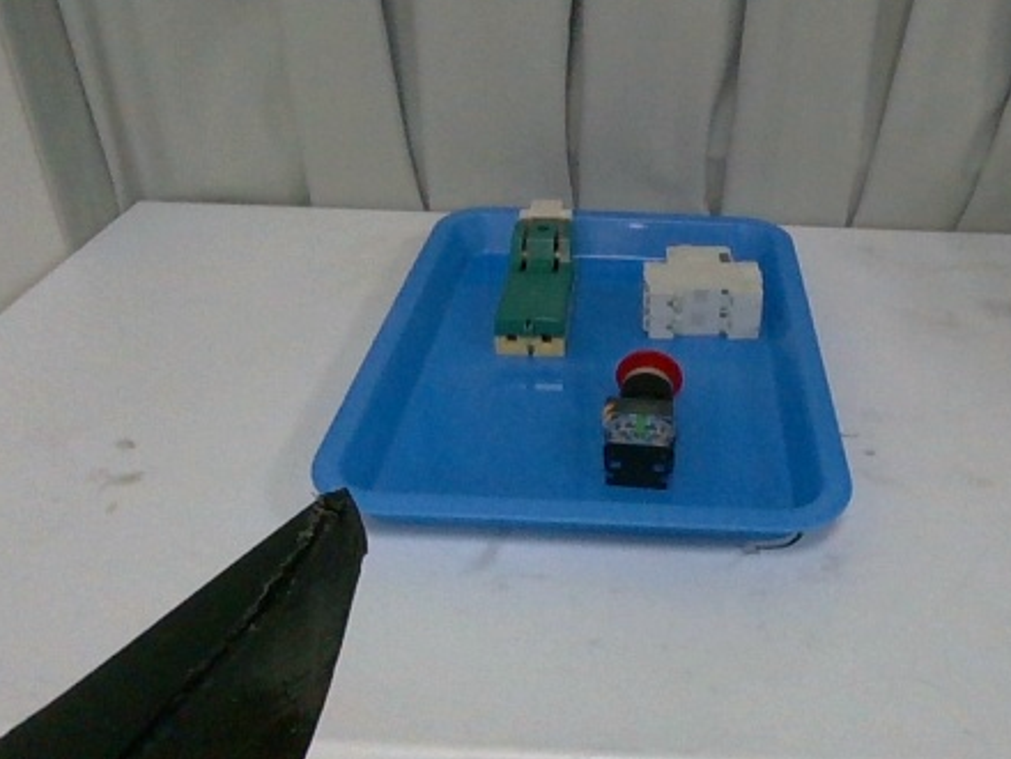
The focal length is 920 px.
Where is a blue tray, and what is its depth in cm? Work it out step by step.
Pixel: (476, 435)
Endpoints: (366, 359), (829, 387)
Size in pixels = sqrt((829 - 366)**2 + (387 - 359)**2) = 464 px
Real size ~ 26.3 cm
Depth = focal length * real size / size in pixels = 920 * 26.3 / 464 = 52.1 cm
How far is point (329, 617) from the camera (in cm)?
9.2
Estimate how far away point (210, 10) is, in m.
0.659
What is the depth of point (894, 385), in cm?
57.1
